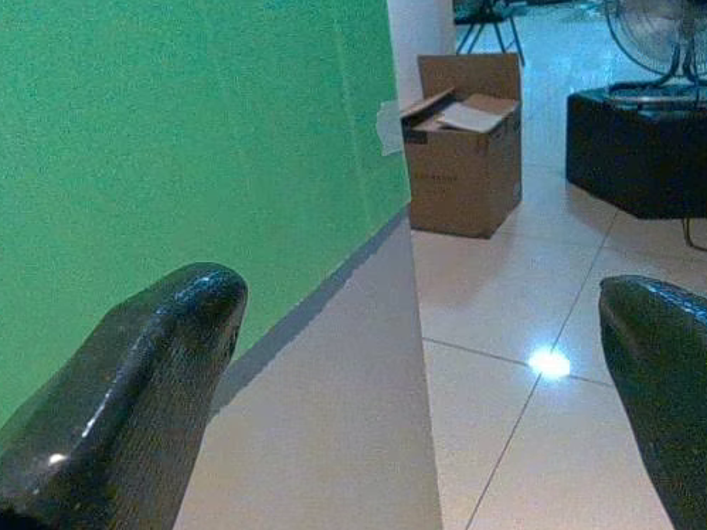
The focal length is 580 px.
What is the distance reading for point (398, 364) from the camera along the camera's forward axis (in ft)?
1.874

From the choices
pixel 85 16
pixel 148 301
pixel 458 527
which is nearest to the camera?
pixel 148 301

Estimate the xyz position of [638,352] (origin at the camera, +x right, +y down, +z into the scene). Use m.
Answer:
(0.044, 0.013, 0.088)

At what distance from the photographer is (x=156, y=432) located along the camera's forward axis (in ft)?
0.234

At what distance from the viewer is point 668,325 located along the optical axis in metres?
0.084

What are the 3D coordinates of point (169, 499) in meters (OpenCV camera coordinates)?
(-0.024, 0.031, 0.077)

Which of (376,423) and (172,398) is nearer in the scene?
(172,398)

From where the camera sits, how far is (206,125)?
294 mm

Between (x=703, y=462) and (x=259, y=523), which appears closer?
(x=703, y=462)

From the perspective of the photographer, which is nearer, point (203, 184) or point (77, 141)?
point (77, 141)

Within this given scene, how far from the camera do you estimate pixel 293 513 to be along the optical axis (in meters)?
0.447

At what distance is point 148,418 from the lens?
0.226 ft

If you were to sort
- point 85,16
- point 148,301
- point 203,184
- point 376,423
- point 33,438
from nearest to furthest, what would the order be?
point 33,438 < point 148,301 < point 85,16 < point 203,184 < point 376,423

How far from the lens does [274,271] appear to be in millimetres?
361

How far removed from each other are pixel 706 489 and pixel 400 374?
51.3 cm

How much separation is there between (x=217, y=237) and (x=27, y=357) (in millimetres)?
110

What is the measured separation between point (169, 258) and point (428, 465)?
50.4 cm

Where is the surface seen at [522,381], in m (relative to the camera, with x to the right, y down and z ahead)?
(0.327, 0.228, 1.119)

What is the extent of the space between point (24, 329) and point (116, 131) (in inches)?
3.56

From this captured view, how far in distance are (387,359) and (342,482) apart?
11.5 centimetres

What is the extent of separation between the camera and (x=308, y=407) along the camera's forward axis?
44.0 centimetres

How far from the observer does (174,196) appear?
0.934ft
